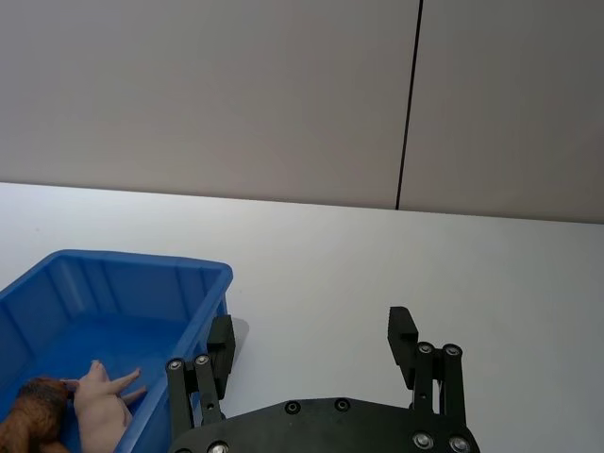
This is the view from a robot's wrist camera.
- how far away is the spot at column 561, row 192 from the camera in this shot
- About 504 mm.
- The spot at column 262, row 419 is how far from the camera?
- Somewhere near 108 mm.
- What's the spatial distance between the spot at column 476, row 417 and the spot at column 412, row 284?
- That's roughly 155 mm.
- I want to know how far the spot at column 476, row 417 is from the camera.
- Maybe 275 mm.
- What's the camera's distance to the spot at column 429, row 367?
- Its depth is about 144 mm.
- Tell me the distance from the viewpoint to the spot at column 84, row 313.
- 366 mm or so.
